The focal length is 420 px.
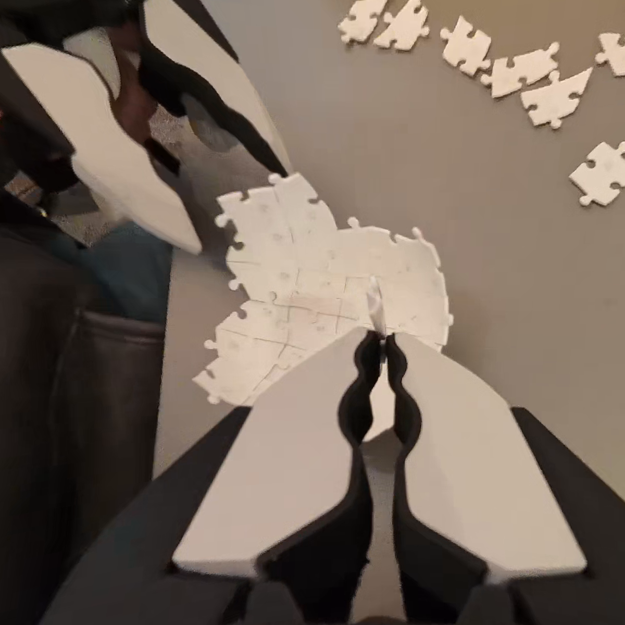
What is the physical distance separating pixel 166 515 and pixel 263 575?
2.1cm

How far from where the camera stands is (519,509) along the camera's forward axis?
6.2cm

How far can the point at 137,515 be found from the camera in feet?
0.236

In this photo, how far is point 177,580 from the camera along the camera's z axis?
0.060m

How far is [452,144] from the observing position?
26.7cm

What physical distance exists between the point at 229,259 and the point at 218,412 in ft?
0.336

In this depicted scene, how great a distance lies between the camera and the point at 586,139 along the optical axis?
23.6cm

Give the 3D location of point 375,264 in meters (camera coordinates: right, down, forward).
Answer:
(0.035, -0.023, 0.219)

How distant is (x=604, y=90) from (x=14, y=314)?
389mm

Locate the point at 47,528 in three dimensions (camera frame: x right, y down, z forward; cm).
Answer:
(-16.0, 13.7, 27.6)

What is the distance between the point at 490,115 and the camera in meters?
0.263

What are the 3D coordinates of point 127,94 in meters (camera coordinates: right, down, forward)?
(-0.090, -0.108, 0.255)

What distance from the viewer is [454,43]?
283mm

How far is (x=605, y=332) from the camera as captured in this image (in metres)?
0.202

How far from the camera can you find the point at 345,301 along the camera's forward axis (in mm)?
222
